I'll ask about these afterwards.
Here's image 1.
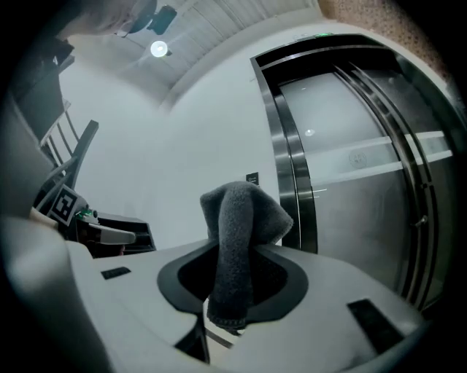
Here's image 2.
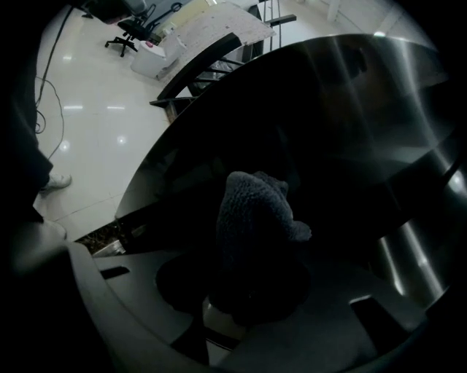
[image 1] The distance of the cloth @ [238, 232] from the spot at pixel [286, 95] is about 47.7 inches.
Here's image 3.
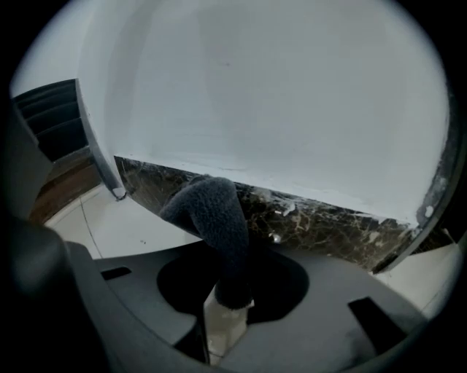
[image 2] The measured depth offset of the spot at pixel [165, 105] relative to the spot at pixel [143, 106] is 9.5 inches.
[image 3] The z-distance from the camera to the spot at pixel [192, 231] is 3.4 inches.
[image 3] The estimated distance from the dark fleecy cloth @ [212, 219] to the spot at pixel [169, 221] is 1.5 inches.
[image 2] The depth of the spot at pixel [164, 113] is 48.9 inches.
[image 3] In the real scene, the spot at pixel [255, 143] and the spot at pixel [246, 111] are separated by 1.2 inches, point to point.
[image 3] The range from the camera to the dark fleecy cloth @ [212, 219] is 3.2 inches.
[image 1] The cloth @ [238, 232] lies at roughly 3.4 inches from the camera.
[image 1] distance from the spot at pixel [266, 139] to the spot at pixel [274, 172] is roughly 9.1 inches
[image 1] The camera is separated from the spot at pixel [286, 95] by 31.4 inches.
